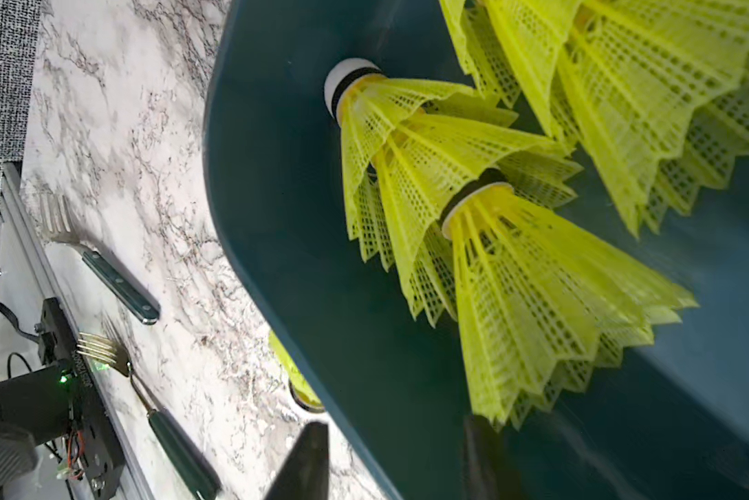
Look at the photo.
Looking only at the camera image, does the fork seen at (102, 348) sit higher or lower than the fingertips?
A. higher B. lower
A. higher

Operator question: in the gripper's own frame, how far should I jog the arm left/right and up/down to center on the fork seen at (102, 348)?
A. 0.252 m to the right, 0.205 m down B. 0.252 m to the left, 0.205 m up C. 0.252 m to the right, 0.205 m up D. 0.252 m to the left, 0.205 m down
D. 0.252 m to the left, 0.205 m down

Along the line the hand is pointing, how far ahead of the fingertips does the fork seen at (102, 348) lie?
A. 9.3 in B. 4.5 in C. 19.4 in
A. 9.3 in

